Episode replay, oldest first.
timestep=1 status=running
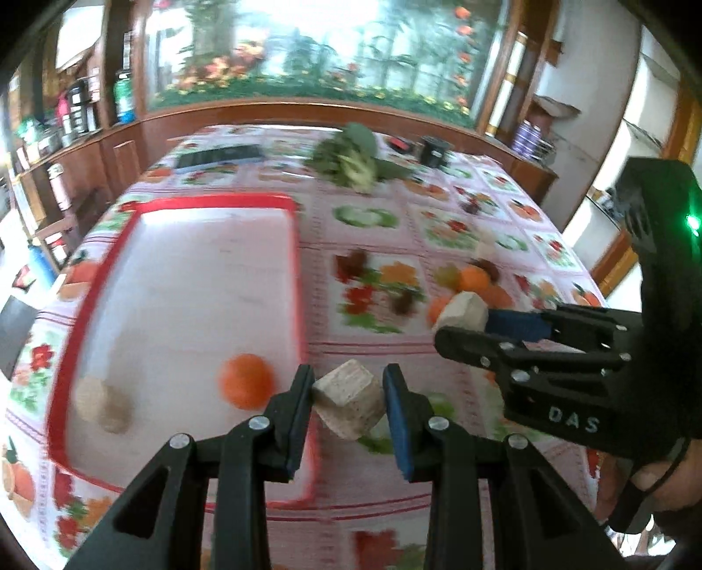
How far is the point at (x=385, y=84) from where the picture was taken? 99.7cm
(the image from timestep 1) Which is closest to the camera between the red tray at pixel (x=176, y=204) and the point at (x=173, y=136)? the red tray at pixel (x=176, y=204)
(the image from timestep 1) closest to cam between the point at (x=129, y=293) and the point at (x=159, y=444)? the point at (x=159, y=444)
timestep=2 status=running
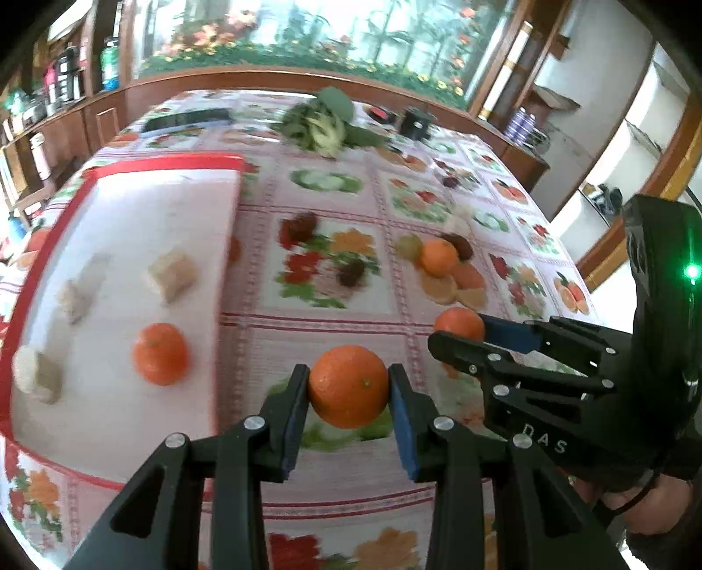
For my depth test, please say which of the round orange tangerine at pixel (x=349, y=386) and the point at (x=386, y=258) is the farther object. the point at (x=386, y=258)
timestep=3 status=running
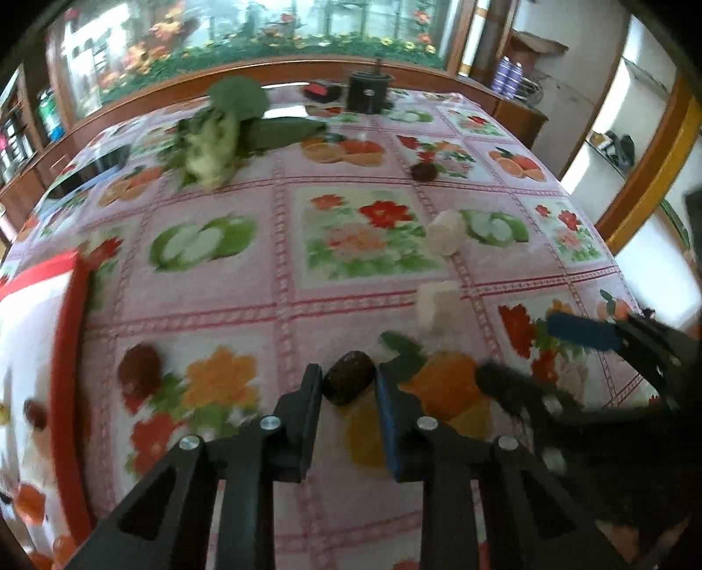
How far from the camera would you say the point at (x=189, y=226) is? 17.4cm
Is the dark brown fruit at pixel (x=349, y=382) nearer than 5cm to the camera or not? no
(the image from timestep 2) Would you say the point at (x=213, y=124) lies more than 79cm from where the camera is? no
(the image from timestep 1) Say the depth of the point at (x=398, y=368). 11.1cm
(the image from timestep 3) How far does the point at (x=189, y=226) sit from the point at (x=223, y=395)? 13.1cm
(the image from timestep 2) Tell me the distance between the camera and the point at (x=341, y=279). 21.5cm
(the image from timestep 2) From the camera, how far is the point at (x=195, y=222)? 20.8cm
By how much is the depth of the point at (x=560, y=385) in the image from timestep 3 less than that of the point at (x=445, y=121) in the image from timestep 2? 96.2cm
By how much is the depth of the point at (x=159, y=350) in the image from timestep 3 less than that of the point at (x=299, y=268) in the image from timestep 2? 8.6cm
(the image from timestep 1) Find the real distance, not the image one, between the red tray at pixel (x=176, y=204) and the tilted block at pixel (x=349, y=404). 30.4cm
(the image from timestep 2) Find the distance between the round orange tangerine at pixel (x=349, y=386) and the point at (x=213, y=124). 44.8cm
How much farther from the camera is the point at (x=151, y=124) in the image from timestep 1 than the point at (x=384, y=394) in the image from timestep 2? 72.1cm
